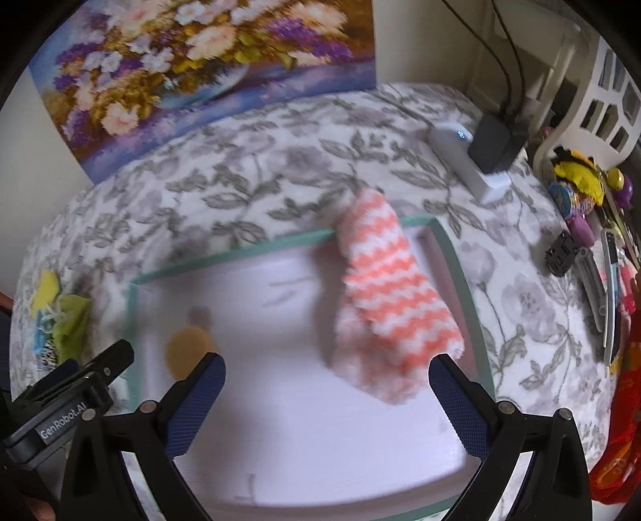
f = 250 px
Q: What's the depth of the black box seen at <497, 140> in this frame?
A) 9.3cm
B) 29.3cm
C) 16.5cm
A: C
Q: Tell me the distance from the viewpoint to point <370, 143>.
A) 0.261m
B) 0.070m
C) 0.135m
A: A
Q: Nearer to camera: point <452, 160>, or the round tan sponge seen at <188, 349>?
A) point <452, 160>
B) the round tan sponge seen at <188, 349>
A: B
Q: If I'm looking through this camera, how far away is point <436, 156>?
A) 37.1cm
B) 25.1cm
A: B
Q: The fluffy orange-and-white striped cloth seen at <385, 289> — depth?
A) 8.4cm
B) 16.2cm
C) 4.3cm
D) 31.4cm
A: B
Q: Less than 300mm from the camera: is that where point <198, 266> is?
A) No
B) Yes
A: B
